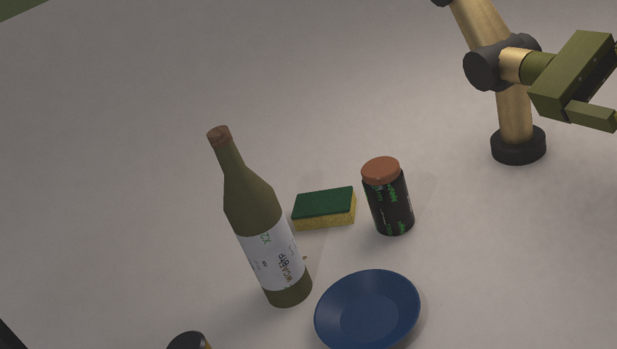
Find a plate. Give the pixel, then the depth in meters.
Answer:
[367,310], 0.771 meters

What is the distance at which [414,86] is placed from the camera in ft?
4.25

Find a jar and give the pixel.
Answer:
(388, 195)

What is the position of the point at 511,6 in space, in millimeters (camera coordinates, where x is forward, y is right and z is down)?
(1513, 568, -473)

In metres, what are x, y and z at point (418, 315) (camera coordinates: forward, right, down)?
(0.714, 0.146, 0.186)

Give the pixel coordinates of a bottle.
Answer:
(260, 226)

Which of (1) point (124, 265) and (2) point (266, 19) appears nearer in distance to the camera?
(1) point (124, 265)

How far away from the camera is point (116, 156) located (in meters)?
1.49

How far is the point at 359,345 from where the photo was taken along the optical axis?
0.72 metres

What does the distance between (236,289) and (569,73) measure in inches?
23.62

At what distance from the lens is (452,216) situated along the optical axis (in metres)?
0.88

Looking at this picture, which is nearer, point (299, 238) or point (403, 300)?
point (403, 300)

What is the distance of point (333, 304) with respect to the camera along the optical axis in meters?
0.79

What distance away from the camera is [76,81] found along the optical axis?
2.24 m

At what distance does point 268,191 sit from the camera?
74.6 cm

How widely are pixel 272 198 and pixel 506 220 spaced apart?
1.217 ft

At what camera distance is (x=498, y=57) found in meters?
0.83

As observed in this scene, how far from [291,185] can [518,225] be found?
45.6 centimetres

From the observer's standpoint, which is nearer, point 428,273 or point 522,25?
point 428,273

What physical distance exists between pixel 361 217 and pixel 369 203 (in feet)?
0.31

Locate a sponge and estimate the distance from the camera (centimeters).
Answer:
[324, 209], 94.6 centimeters
